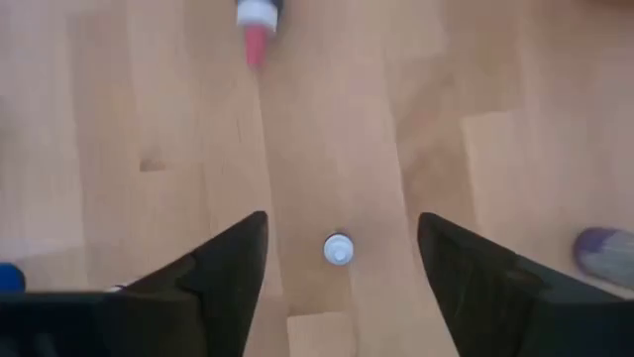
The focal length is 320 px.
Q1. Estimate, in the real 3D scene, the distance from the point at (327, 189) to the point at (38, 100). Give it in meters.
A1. 0.236 meters

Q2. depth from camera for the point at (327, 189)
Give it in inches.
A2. I'd say 9.0 inches.

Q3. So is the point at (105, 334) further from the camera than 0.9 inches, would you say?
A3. yes

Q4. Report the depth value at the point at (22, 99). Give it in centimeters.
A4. 25.0 centimeters or so.

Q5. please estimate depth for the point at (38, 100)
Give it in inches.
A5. Maybe 9.8 inches.

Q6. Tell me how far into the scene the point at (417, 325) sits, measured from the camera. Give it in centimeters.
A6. I'd estimate 21.6 centimeters.

